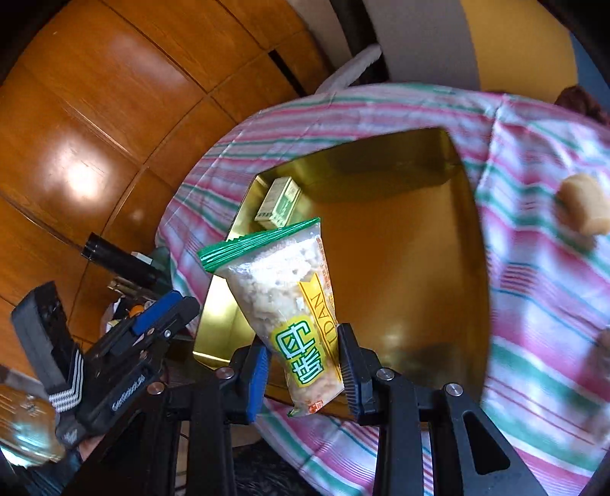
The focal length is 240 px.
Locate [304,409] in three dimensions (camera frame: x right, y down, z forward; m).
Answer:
(0.000, 0.077, 0.110)

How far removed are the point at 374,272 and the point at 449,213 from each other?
0.101 m

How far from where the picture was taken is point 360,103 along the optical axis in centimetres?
36.9

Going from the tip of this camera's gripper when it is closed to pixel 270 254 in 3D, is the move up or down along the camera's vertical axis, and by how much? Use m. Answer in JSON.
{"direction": "up", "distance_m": 0.041}

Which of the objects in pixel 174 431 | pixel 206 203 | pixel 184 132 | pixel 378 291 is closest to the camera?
pixel 174 431

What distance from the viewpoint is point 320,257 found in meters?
0.101

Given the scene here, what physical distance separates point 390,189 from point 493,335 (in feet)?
0.634

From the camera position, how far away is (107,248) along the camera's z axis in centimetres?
40.1

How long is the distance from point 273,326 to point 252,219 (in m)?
0.256

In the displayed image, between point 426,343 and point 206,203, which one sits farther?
point 206,203

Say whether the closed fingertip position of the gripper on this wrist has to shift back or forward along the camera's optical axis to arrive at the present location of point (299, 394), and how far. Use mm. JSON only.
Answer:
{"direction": "back", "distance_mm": 24}

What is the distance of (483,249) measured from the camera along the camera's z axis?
0.130m

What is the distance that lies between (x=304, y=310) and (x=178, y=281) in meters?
0.401

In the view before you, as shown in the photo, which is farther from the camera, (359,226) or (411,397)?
(359,226)

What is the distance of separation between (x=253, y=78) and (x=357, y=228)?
1015mm

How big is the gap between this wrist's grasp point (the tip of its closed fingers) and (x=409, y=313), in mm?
108

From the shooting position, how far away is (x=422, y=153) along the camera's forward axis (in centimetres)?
22.7

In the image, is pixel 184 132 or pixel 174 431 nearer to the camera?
pixel 174 431

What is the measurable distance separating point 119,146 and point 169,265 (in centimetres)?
52.7

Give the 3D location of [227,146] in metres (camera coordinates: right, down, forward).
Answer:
(-0.239, -0.378, 0.638)

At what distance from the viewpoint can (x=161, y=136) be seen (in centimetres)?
66.3

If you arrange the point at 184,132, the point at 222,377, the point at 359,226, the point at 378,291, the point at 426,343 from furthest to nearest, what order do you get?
the point at 184,132
the point at 359,226
the point at 378,291
the point at 426,343
the point at 222,377

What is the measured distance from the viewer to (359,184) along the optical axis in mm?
281

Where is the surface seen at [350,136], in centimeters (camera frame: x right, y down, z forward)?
(7.8, -21.8, 34.1)

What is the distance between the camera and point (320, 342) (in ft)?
0.336

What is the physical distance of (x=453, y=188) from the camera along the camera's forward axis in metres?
0.205

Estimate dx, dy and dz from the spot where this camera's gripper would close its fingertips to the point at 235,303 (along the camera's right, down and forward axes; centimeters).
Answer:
(-9.0, 1.0, 16.3)
